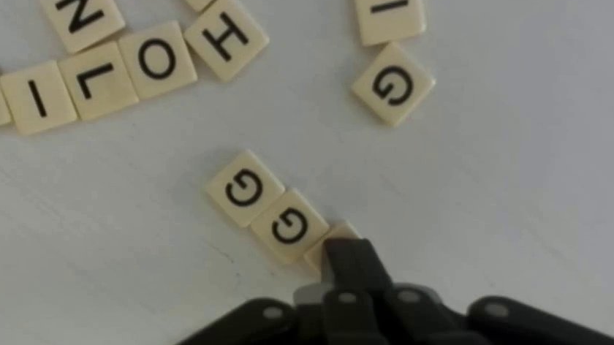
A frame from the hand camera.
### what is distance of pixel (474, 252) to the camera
Approx. 18.1cm.

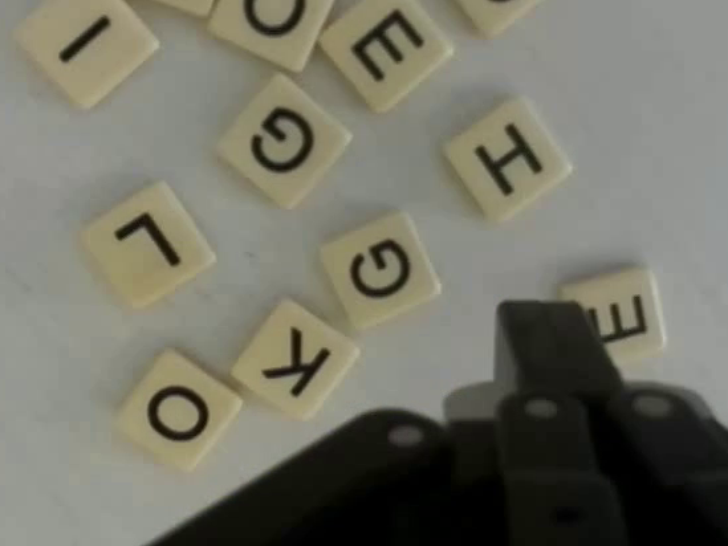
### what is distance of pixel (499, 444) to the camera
Approx. 12.1cm.

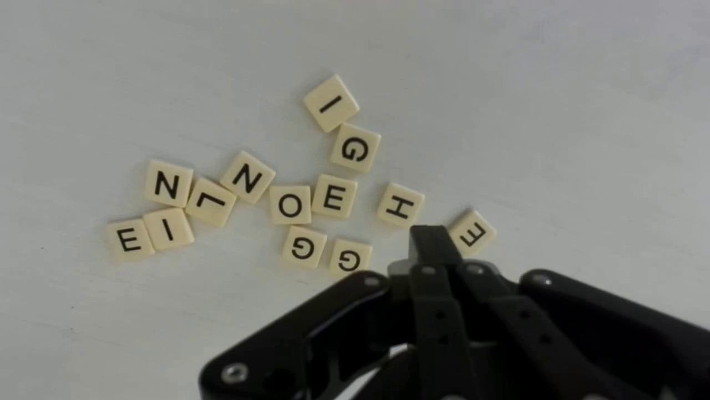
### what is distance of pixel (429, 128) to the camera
Approx. 18.5cm.

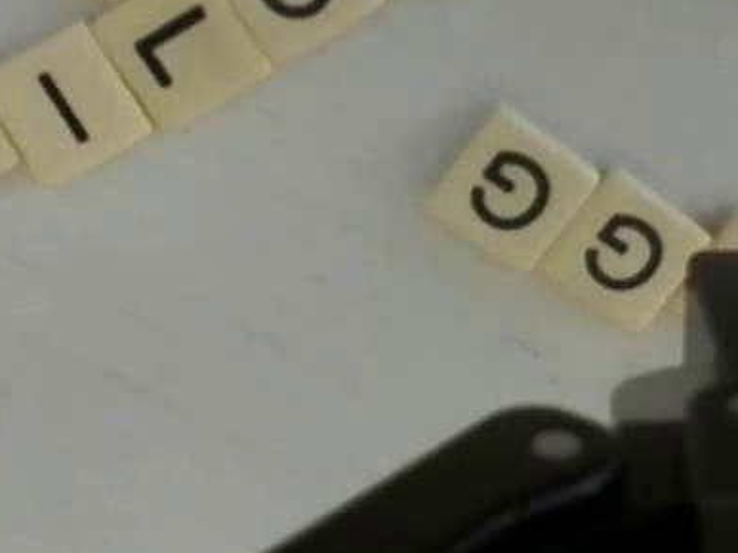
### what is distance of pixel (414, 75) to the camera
Approx. 19.7cm.

